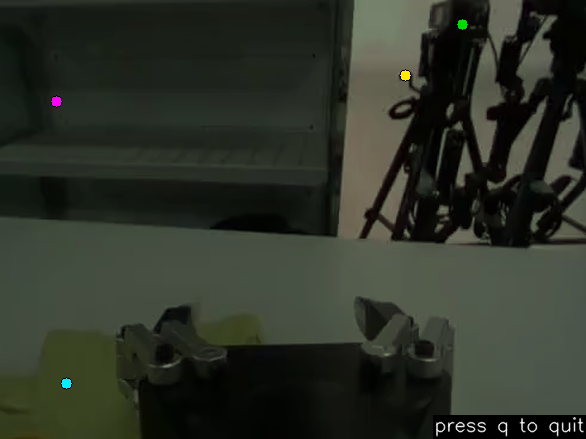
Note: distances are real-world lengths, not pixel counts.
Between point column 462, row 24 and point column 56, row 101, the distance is 45.5 inches.
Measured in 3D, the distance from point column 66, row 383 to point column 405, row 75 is 37.2 inches.
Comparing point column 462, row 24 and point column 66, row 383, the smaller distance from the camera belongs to point column 66, row 383.
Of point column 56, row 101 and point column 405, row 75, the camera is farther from point column 56, row 101.
